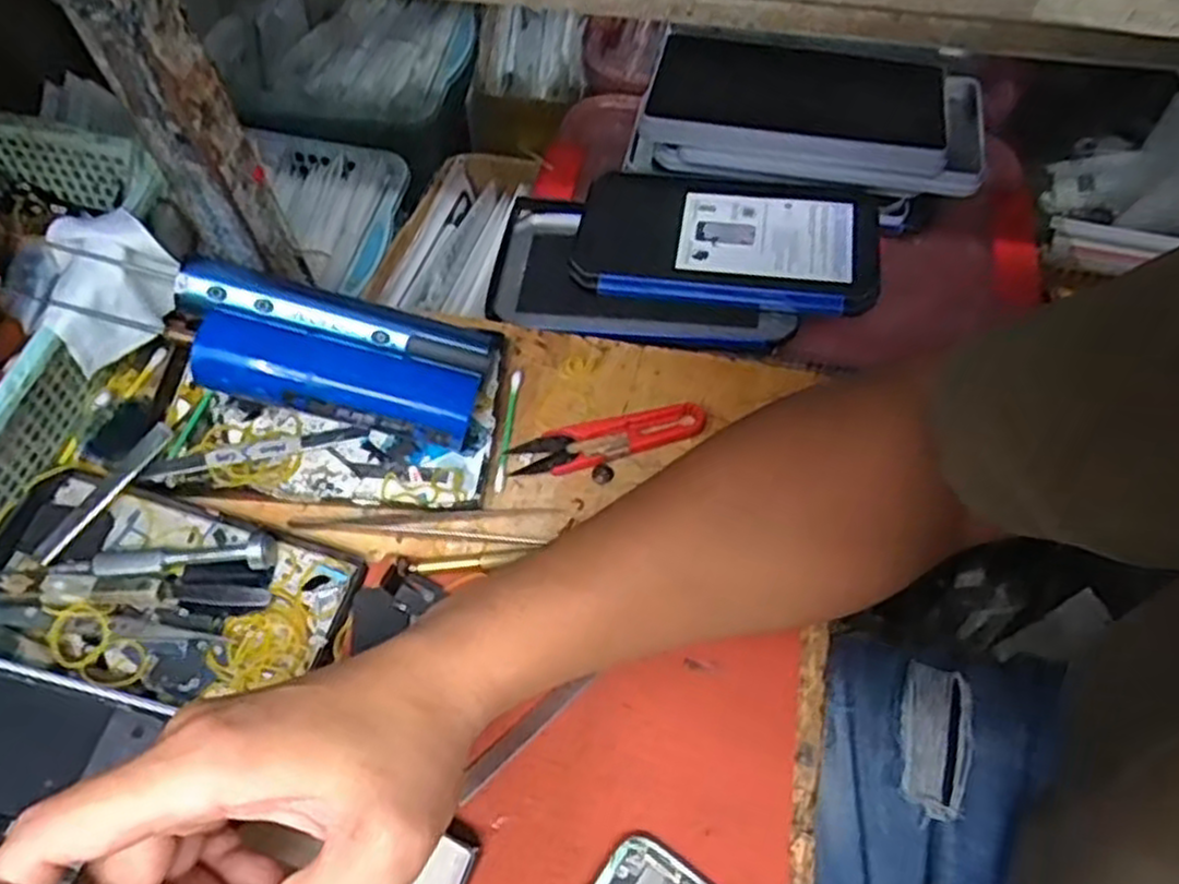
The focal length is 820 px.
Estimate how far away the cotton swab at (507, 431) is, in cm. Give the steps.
Opposite edges: (517, 369), (497, 493)
Physical size ≈ 6.6 cm
Size in the image = sqrt((517 - 497)^2 + (493 - 369)^2) = 126 px
Depth = focal length * physical size / size in the image = 820 * 6.6 / 126 = 43.0 cm
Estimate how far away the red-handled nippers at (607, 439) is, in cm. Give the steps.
Opposite edges: (508, 462), (706, 423)
Physical size ≈ 10.5 cm
Size in the image = sqrt((706 - 508)^2 + (462 - 423)^2) = 202 px
Depth = focal length * physical size / size in the image = 820 * 10.5 / 202 = 42.6 cm
